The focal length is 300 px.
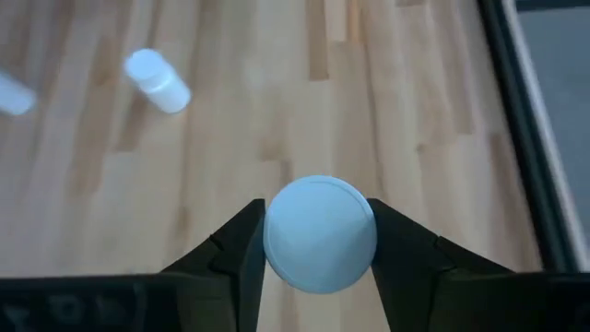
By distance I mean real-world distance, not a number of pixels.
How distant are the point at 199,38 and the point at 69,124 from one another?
0.639ft

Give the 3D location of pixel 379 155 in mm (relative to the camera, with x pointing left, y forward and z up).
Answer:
(-93, 322, 9)

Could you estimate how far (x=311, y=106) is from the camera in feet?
1.14

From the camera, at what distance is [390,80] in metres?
0.35

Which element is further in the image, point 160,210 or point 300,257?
point 160,210

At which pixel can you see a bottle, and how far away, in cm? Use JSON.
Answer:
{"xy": [320, 234], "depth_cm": 9.1}

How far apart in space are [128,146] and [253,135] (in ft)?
0.49

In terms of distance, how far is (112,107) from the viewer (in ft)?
1.22

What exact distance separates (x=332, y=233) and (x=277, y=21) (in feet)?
1.20

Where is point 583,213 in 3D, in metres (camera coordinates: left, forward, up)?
(-0.280, 0.287, -0.048)

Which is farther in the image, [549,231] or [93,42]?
[93,42]

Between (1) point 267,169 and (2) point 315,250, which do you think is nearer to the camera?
(2) point 315,250

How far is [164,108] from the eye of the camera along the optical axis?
1.122 feet

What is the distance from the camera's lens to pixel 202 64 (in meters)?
0.38

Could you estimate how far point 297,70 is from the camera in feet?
1.20

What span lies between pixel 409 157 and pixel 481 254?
11.4cm

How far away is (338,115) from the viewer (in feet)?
1.12

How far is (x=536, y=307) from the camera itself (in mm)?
40
